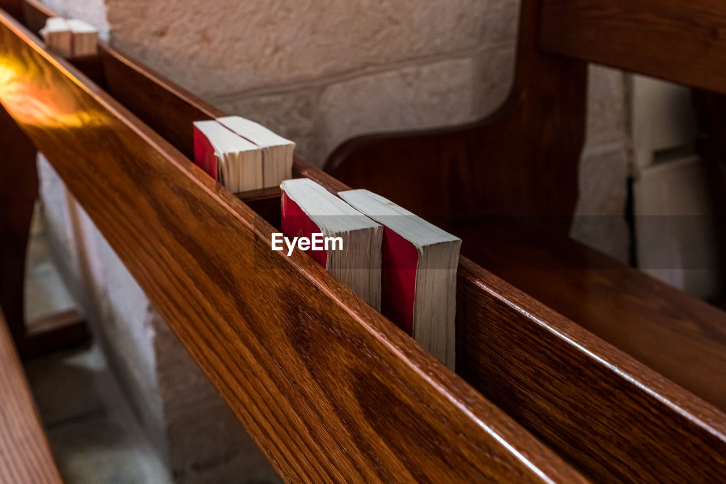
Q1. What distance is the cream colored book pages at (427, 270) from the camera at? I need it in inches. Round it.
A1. 32

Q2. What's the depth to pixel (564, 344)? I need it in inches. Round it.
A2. 30

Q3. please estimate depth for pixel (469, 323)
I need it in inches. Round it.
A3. 34

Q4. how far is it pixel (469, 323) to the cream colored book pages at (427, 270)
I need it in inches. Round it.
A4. 3

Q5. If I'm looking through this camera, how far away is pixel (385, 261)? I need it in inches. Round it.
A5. 34

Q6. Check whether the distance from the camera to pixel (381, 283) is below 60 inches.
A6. yes

